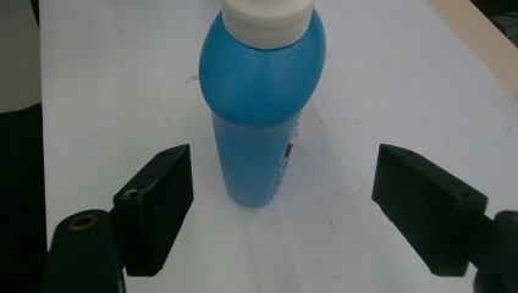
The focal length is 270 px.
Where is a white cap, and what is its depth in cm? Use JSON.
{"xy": [266, 23], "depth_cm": 8.5}
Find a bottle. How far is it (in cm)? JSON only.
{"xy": [263, 55], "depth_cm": 9.6}
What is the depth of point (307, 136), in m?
0.276
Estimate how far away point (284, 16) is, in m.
0.084
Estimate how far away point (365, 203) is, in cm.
25.0
